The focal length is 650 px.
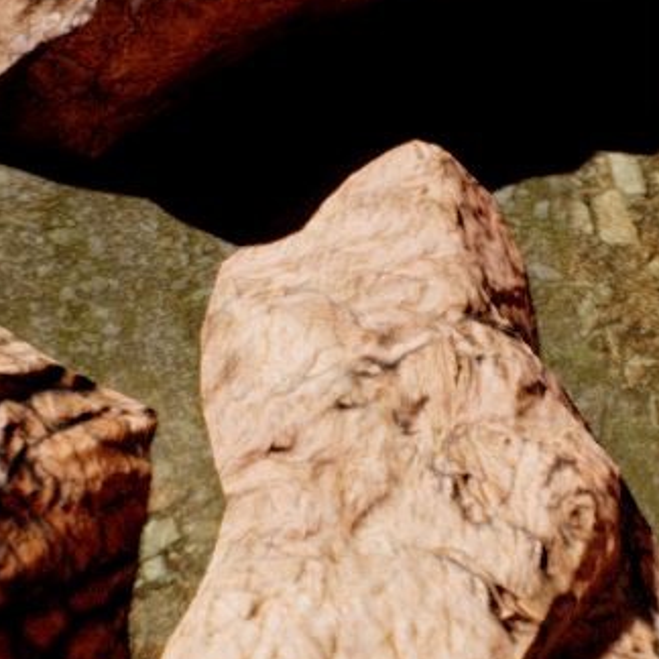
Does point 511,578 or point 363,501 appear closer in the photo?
point 511,578

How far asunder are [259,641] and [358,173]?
1347cm

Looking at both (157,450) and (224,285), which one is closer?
(157,450)

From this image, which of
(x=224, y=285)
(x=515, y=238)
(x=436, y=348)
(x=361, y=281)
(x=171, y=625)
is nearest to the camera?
(x=171, y=625)

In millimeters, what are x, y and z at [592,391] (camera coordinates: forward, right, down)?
(19045, 7878, 1795)

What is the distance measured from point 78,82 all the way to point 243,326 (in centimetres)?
917

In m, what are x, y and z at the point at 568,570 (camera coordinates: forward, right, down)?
(13.64, 4.98, 4.91)

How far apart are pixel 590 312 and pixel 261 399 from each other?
11.3 meters

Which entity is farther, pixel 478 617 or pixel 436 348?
pixel 436 348

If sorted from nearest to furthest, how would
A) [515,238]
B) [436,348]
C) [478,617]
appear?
[478,617]
[436,348]
[515,238]

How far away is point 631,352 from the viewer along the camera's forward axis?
65.4 feet

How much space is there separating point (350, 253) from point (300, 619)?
365 inches

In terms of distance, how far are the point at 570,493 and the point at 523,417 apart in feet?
6.55

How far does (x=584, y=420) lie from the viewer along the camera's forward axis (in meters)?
18.5

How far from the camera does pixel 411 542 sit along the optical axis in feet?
46.4

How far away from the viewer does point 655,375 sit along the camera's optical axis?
19.7 meters

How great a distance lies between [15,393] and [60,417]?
3.75ft

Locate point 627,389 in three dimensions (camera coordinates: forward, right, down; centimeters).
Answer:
(1927, 905, 177)

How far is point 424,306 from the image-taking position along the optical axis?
55.0ft

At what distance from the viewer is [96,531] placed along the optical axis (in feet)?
47.1

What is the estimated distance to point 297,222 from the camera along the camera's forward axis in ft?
65.6

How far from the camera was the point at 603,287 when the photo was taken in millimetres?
21045

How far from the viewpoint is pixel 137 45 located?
58.9 ft
